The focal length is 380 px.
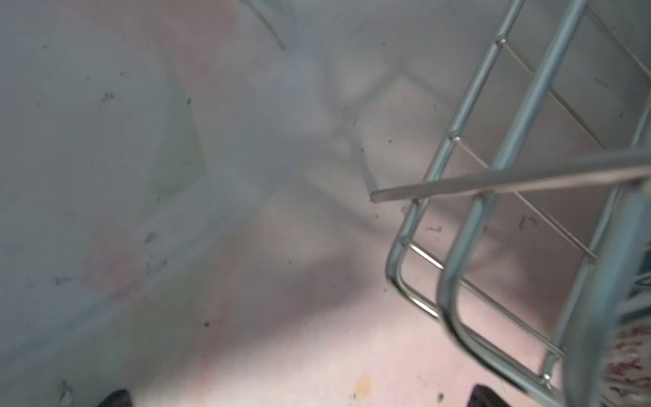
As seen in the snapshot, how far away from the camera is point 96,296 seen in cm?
9.2

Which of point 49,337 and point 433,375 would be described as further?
point 433,375

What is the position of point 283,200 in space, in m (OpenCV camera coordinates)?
(-0.013, -0.001, 0.111)

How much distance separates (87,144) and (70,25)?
0.027m

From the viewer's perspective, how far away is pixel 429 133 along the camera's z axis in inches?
5.18

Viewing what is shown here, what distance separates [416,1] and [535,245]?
0.098 metres

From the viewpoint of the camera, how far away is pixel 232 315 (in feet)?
0.351

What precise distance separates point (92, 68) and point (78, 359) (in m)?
0.068

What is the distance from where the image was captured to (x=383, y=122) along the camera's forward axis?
124 millimetres

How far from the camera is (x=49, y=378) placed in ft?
0.292

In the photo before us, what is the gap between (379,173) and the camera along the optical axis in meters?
0.124

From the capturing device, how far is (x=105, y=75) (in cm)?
8.9

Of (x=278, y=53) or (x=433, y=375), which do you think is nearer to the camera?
(x=278, y=53)

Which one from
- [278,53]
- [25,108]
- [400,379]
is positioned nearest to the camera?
[25,108]

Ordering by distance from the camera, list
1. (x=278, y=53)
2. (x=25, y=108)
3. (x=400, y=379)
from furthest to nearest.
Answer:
(x=400, y=379), (x=278, y=53), (x=25, y=108)

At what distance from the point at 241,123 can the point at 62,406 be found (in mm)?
80

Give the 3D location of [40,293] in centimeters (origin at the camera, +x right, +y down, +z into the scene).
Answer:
(-6.9, 2.0, 8.7)

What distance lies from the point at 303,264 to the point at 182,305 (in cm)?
3.6

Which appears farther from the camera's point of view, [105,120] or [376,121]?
[376,121]

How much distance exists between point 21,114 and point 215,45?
0.049 metres

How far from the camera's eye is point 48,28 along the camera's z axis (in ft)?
0.275

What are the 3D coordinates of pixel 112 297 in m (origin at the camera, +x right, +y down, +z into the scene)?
(-0.055, 0.022, 0.094)

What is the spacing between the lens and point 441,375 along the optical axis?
14.0cm
